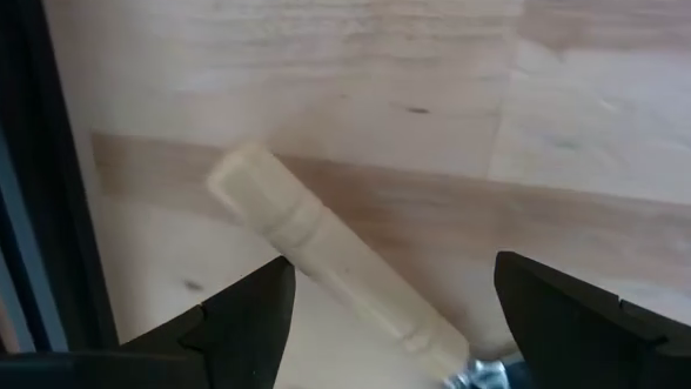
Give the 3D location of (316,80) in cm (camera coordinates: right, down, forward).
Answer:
(-0.8, -3.1, 10.5)

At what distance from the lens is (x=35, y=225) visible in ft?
0.380

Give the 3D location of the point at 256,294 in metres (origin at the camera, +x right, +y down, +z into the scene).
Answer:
(-0.018, 0.021, 0.079)

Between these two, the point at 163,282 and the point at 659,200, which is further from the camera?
the point at 163,282

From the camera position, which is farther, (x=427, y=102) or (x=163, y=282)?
(x=163, y=282)

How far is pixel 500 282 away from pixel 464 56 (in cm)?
6.1

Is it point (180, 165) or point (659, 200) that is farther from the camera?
point (180, 165)

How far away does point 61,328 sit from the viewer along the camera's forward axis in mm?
130

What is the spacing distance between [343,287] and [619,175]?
82mm

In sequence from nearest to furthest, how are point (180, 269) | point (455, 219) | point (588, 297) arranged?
point (588, 297) < point (455, 219) < point (180, 269)

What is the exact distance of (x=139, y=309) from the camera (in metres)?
0.152

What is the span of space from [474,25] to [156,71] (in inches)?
3.50

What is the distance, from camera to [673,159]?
3.78 inches

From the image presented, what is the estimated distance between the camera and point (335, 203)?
119 millimetres

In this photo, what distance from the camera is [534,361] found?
85mm

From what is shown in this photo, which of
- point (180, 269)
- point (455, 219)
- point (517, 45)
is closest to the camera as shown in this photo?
point (517, 45)

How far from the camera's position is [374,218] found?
11.8 centimetres

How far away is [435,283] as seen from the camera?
0.405 feet

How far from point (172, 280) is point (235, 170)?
0.069 meters

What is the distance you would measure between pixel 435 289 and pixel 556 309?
5.1 centimetres

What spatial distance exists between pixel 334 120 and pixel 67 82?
8.4cm

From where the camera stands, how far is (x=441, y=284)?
4.86 inches

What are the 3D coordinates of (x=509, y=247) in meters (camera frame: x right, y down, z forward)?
(0.050, 0.016, 0.114)
